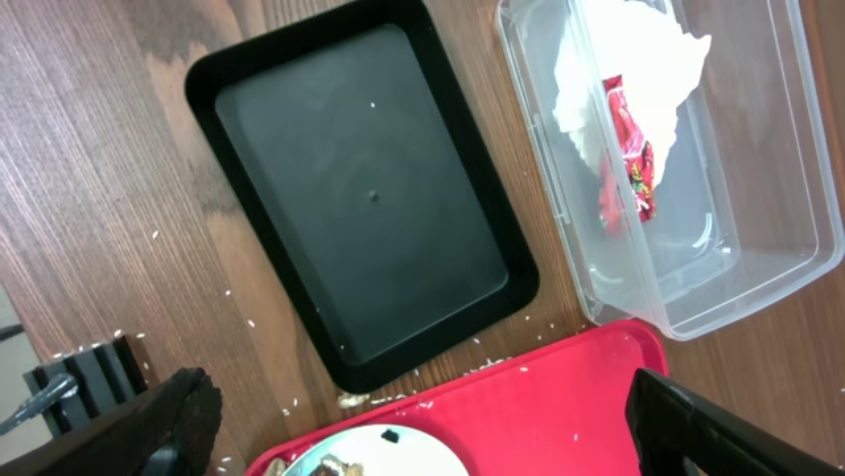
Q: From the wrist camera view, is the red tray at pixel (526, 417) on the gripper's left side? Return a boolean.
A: False
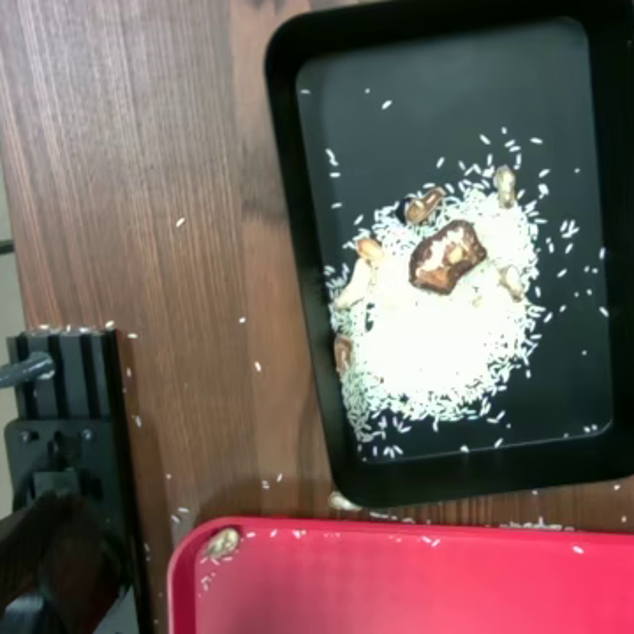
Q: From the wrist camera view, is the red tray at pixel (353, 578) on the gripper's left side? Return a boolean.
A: True
